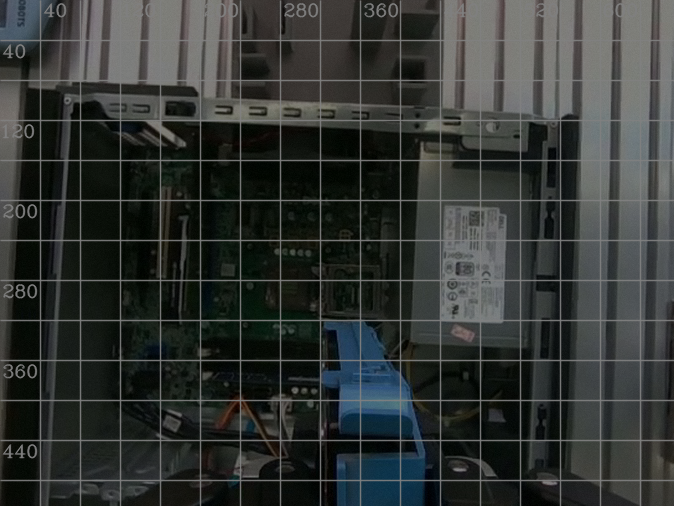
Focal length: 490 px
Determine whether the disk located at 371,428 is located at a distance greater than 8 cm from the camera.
yes
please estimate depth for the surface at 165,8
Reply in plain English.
The surface at 165,8 sits about 49.0 cm away.
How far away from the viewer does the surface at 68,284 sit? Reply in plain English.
About 33.2 cm from the camera.
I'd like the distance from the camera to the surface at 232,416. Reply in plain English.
It's roughly 43.1 cm from the lens.
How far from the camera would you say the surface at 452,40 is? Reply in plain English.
About 49.5 cm from the camera.
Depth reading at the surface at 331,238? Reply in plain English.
The camera is 46.9 cm from the surface at 331,238.
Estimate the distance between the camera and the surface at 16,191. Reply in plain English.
The camera is 48.4 cm from the surface at 16,191.
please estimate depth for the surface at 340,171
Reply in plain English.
Close to 41.4 cm.
